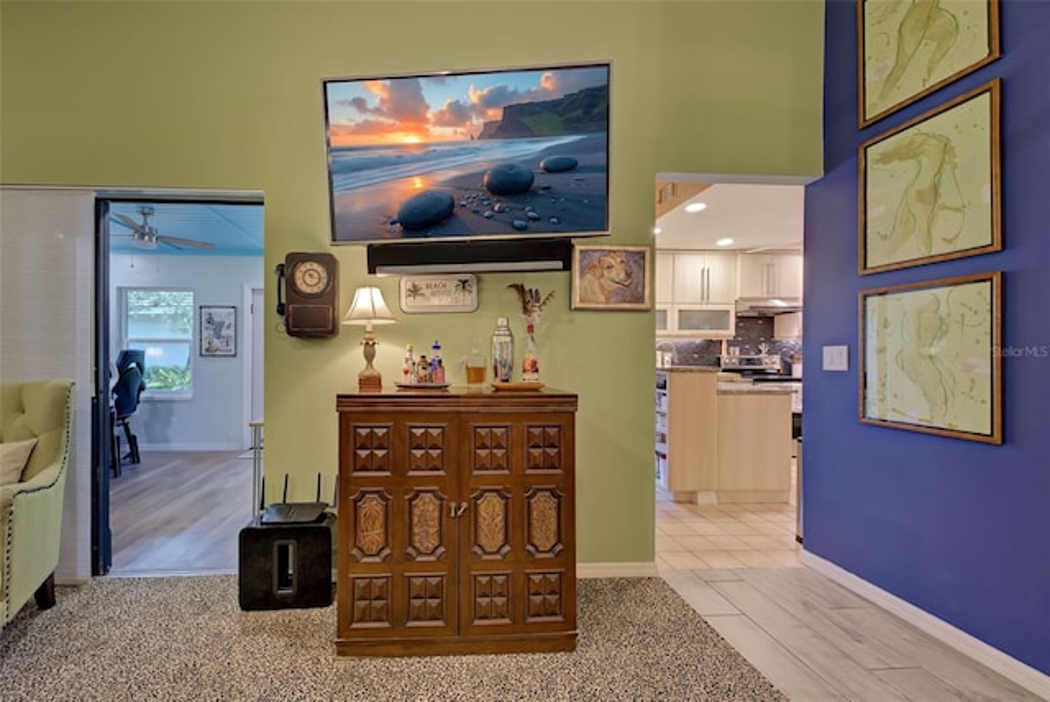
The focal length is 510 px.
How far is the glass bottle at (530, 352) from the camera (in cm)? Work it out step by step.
Edge pixels: (530, 323), (530, 381)
Actual span ≈ 26.0 cm
Span in the image = 381 - 323 = 58 px
Distance = focal length × actual span / span in the image = 510 × 26.0 / 58 = 228.6 cm
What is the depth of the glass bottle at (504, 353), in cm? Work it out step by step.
Edge pixels: (503, 316), (502, 382)
Actual span ≈ 30.1 cm
Span in the image = √((503 - 502)² + (382 - 316)²) = 66 px
Distance = focal length × actual span / span in the image = 510 × 30.1 / 66 = 232.6 cm
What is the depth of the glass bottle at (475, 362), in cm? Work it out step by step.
Edge pixels: (475, 344), (475, 387)
Actual span ≈ 20.0 cm
Span in the image = 387 - 344 = 43 px
Distance = focal length × actual span / span in the image = 510 × 20.0 / 43 = 237.2 cm
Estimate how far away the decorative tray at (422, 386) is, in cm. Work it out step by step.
Edge pixels: (395, 386), (449, 386)
Actual span ≈ 22.9 cm
Span in the image = 449 - 395 = 54 px
Distance = focal length × actual span / span in the image = 510 × 22.9 / 54 = 216.3 cm
